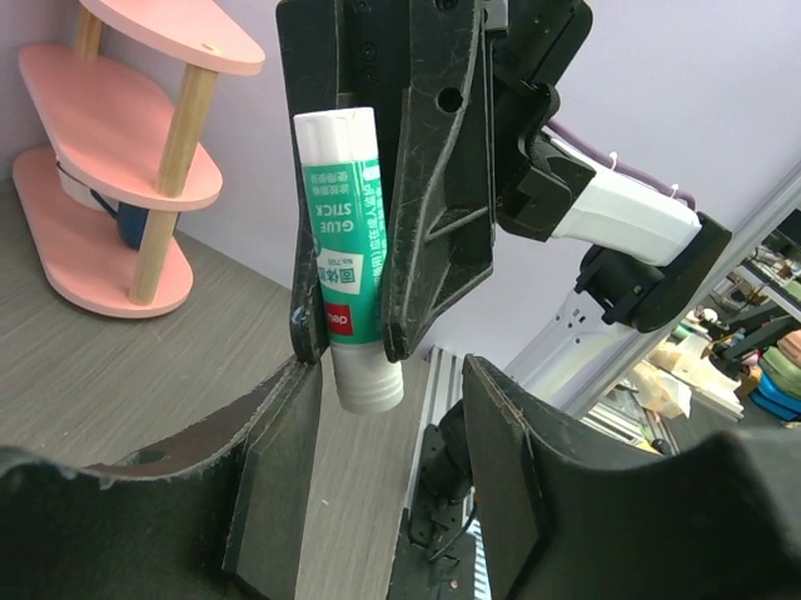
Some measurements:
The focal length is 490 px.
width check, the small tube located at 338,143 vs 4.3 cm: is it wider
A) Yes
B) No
B) No
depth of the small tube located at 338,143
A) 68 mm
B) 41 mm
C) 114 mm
C) 114 mm
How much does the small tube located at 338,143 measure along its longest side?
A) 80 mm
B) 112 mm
A) 80 mm
